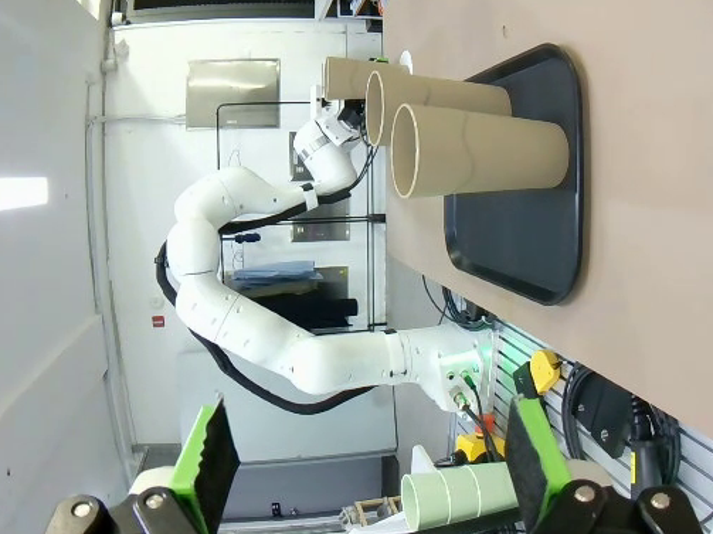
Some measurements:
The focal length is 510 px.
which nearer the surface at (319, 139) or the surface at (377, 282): the surface at (319, 139)
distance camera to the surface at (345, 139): 110 cm
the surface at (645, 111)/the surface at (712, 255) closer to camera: the surface at (712, 255)
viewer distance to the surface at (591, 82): 41 cm
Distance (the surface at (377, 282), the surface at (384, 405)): 113 cm
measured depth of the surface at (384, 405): 451 cm
